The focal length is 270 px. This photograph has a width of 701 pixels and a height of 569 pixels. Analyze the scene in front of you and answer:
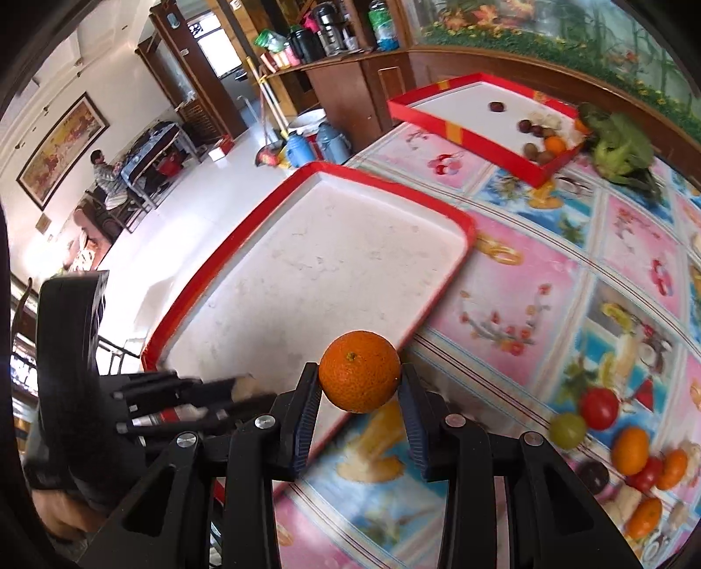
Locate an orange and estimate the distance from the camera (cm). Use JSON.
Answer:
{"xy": [359, 371], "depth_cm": 10.2}

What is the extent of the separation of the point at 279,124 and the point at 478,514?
7.366ft

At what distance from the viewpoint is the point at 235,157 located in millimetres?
2372

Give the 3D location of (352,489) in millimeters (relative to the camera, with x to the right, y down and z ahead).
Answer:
(-4, 131, 153)

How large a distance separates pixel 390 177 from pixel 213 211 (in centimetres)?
210.5

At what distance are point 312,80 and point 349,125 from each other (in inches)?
14.74

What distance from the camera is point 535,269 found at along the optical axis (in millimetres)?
192

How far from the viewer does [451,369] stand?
0.583ft

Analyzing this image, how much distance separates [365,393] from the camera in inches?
3.97

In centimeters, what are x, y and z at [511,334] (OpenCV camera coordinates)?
(11.4, 2.5, 17.6)

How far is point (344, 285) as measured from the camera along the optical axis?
0.226 meters

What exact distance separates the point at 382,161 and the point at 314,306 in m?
0.204

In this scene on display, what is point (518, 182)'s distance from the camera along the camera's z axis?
0.242 m

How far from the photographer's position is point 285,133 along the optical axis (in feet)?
5.574

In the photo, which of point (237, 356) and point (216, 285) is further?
point (216, 285)

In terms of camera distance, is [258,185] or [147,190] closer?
[258,185]

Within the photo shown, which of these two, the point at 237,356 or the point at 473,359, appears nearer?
the point at 473,359

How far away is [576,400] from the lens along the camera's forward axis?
0.136 meters

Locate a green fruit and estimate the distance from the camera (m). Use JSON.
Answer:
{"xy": [568, 431], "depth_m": 0.115}
